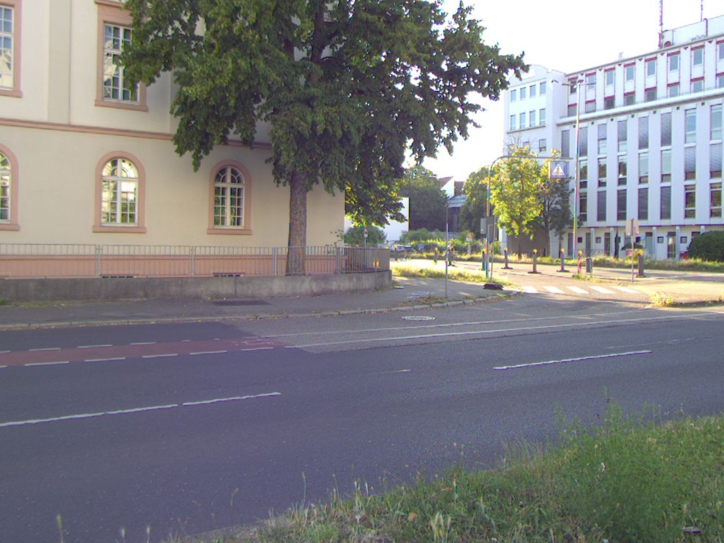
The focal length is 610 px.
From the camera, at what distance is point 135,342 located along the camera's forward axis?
942 cm

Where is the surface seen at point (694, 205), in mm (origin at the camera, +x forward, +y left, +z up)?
(58764, -32383, 6147)

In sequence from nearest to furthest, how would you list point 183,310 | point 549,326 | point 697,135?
point 549,326 < point 183,310 < point 697,135

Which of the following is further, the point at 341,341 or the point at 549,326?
the point at 549,326

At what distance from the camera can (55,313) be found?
1263 cm

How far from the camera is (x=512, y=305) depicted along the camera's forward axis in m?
16.9

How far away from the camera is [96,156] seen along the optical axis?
18.7 m

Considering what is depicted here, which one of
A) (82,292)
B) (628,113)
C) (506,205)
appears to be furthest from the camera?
(628,113)

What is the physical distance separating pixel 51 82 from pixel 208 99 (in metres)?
6.99

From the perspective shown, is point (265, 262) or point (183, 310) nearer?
point (183, 310)

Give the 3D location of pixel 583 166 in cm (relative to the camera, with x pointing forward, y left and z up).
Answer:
(6846, -2523, 1153)

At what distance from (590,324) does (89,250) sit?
14.7 metres

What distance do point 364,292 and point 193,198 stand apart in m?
6.72

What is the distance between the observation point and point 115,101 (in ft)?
62.3

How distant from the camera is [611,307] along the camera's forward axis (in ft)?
52.9

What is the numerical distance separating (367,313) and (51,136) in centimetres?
1125

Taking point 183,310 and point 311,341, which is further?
point 183,310

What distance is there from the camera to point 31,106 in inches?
705

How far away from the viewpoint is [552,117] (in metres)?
71.2

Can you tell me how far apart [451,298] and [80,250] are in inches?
449

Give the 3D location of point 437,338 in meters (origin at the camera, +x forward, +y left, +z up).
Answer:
(10.13, -1.25, -1.06)

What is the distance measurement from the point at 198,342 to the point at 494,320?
6128mm

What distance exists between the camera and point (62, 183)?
18.4 m
